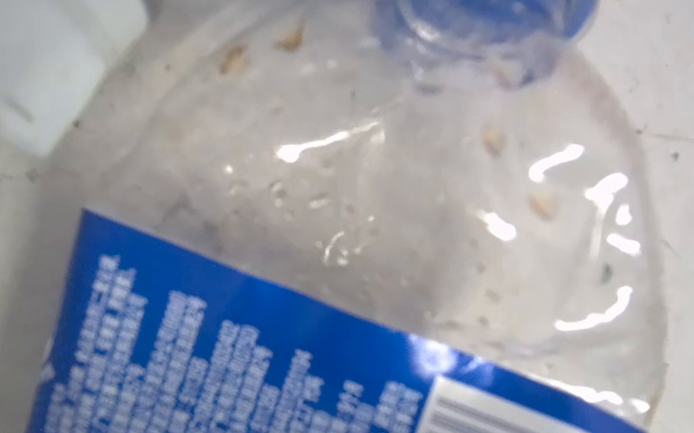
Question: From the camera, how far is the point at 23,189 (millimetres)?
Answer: About 87 mm from the camera.

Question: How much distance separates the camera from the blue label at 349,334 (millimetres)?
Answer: Close to 69 mm.

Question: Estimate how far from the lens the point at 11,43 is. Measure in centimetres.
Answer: Approximately 5.1 cm.

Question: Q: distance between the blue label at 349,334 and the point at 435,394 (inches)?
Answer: That's roughly 0.5 in.

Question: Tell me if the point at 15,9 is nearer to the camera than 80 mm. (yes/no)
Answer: Yes

